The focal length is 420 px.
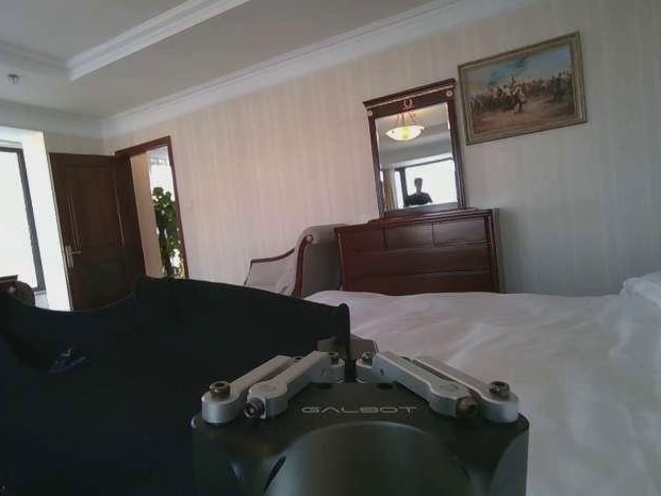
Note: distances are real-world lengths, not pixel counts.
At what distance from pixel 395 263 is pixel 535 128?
4.577ft

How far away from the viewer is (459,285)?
2853 mm

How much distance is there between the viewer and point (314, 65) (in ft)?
12.225

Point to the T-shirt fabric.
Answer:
(106,386)

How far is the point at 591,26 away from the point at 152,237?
4.965 m

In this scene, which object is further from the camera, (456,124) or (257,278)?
(257,278)

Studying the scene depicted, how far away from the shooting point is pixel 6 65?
10.862ft

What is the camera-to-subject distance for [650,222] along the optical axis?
2.755 metres

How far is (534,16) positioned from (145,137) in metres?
4.046

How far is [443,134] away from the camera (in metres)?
3.255

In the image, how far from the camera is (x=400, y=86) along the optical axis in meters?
3.407

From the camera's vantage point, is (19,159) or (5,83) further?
(19,159)

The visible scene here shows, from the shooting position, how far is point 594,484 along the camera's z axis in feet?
1.338

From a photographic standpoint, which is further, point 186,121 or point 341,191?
point 186,121

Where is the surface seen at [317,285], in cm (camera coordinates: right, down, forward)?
(-10.4, 30.4, 334.3)

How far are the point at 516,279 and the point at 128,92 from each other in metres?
4.076

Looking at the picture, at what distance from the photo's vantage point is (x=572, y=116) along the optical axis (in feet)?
9.476

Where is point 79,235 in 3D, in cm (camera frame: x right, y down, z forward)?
(-279.8, -13.6, 456.2)
